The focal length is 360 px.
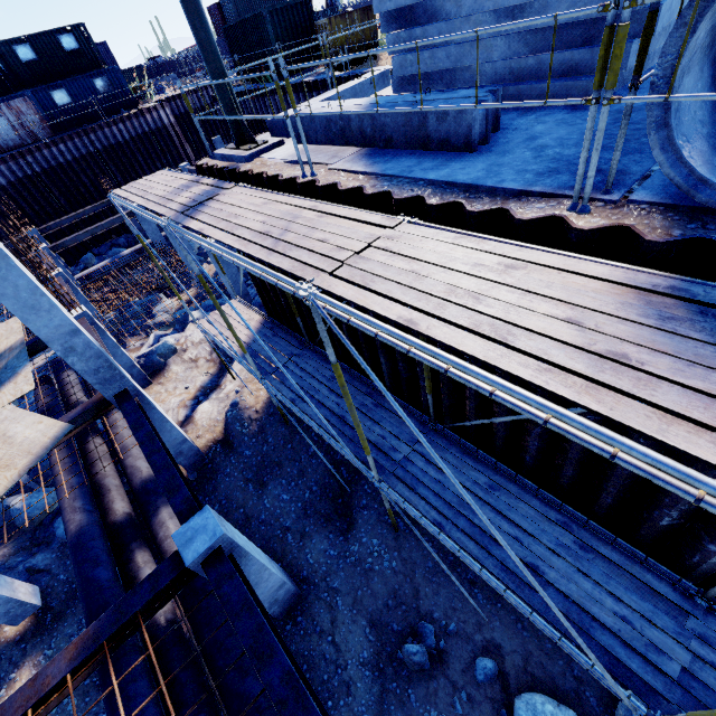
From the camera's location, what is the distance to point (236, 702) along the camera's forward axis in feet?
19.5

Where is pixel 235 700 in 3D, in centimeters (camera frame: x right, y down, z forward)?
(-204, 571, 596)

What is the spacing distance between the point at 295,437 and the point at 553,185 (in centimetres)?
808

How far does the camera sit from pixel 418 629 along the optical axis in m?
6.56

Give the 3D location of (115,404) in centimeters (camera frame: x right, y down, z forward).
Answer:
(-558, 107, 825)

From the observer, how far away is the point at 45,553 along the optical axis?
35.0 feet

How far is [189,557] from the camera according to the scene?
495 centimetres

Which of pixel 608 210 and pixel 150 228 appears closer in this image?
pixel 608 210

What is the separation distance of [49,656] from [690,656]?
12659 millimetres

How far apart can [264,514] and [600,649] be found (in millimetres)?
7213

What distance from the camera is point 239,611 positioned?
447cm

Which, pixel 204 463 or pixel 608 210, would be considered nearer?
pixel 608 210

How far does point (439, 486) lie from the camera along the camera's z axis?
5.87 m

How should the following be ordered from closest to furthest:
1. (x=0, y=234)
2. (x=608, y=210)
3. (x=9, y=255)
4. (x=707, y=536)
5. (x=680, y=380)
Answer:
(x=680, y=380) → (x=608, y=210) → (x=707, y=536) → (x=9, y=255) → (x=0, y=234)

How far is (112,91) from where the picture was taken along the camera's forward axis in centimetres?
2578

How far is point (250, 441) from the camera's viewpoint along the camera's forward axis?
1041 cm

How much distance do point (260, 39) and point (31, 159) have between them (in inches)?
680

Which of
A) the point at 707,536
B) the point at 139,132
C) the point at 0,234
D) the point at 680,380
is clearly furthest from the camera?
the point at 139,132

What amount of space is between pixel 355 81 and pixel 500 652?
12.5m

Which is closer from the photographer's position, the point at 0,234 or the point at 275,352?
the point at 275,352

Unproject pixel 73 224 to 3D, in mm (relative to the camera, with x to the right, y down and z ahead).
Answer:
(-20218, -9493, 25422)

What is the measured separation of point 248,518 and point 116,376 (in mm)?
4708

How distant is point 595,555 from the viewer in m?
4.77
